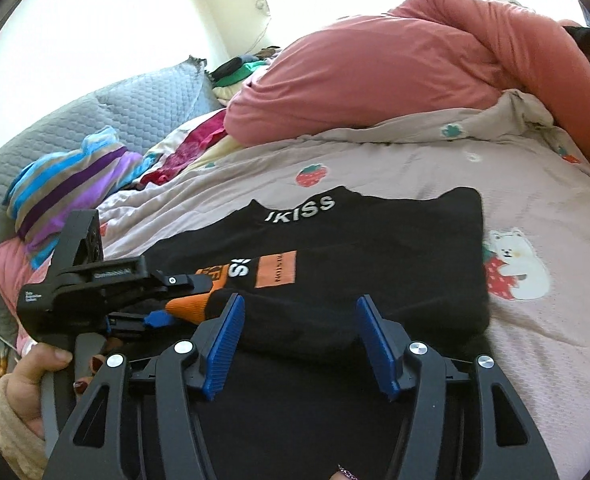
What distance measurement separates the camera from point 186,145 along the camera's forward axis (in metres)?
0.862

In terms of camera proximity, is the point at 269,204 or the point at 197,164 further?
the point at 197,164

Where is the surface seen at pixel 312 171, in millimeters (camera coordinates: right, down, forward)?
(31, -120, 420)

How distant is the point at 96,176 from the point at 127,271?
771 millimetres

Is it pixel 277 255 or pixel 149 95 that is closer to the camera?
pixel 277 255

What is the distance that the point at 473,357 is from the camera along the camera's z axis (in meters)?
0.119

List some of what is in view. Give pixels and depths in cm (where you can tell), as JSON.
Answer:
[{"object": "neckband", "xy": [303, 208], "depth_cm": 31.0}, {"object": "black sweatshirt", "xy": [382, 256], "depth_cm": 21.6}, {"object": "pale pink bedspread", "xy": [542, 184]}, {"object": "heaped pink quilt", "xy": [422, 56], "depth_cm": 30.5}]

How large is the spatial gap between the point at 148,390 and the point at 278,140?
57.9cm

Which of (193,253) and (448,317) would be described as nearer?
(448,317)

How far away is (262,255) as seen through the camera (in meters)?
0.280

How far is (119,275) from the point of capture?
13.5 centimetres

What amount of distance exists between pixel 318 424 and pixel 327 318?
0.080m

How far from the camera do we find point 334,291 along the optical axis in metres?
0.207

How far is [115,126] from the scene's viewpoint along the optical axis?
885 millimetres

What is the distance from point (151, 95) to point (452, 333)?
1.663 m

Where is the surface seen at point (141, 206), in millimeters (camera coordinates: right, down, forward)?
(-388, -85, 530)

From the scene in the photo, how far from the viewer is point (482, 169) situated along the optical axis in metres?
0.267

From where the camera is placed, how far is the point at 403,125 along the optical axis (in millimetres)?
366
